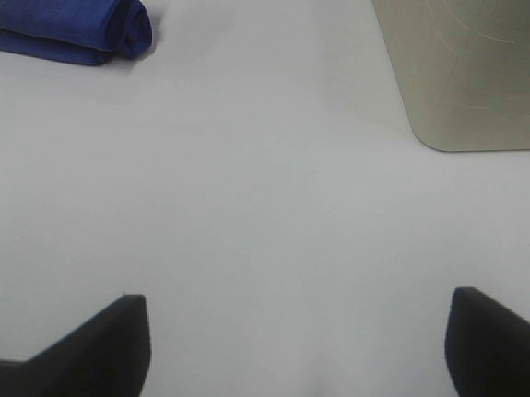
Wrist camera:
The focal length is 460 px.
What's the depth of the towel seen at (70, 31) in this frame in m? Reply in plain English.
About 0.429 m from the camera.
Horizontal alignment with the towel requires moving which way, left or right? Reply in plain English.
Easy: left.
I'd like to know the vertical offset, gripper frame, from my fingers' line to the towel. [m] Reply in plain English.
0.069 m up in the wrist view.
